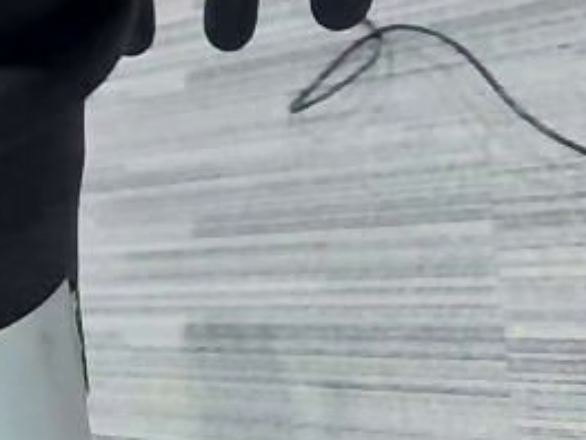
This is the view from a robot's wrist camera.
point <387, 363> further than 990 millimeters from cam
No.
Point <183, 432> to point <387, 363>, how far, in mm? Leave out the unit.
195
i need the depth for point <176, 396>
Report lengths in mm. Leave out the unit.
643
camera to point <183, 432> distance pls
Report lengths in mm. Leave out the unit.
631
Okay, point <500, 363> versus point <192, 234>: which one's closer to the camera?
point <500, 363>
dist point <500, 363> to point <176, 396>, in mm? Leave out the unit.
277
